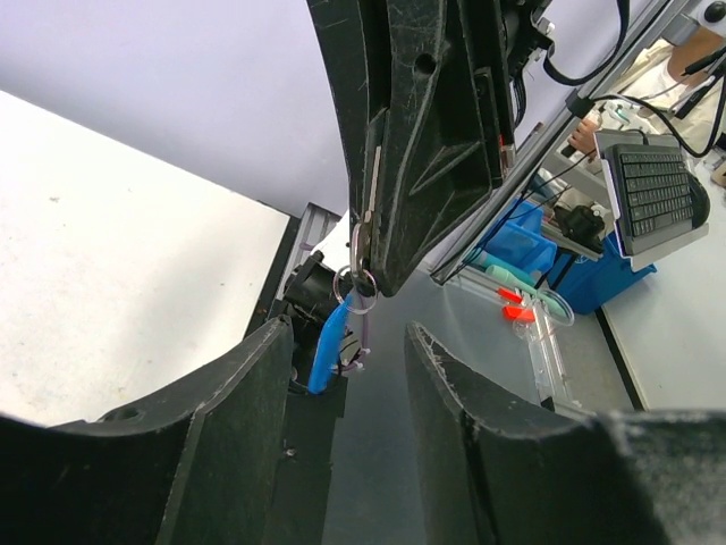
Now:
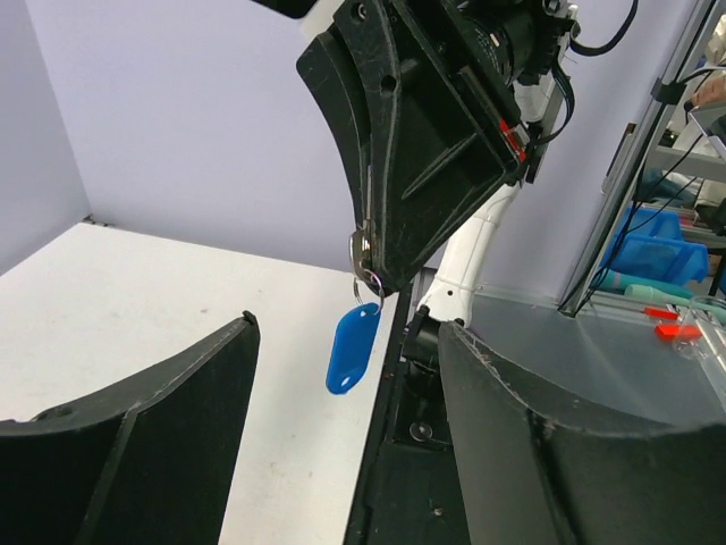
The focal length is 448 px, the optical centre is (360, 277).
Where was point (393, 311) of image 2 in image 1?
[276, 244]
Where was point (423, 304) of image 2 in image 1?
[318, 250]
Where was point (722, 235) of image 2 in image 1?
[566, 237]
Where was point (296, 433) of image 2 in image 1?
[153, 358]
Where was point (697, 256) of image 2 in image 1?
[548, 251]
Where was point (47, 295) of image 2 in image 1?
out of view
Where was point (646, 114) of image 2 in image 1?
[556, 118]
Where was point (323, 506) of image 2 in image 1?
hidden
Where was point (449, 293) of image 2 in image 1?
[347, 245]
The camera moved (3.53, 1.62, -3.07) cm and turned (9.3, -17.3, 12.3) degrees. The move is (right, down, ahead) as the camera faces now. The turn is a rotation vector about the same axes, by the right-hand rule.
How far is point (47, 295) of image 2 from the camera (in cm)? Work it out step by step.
Same point in image 1: out of view, so can't triangulate
Depth by eye ≈ 75.6 cm
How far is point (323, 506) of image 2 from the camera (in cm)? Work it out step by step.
Same point in image 1: hidden, so can't triangulate
Depth by eye ≈ 51.7 cm
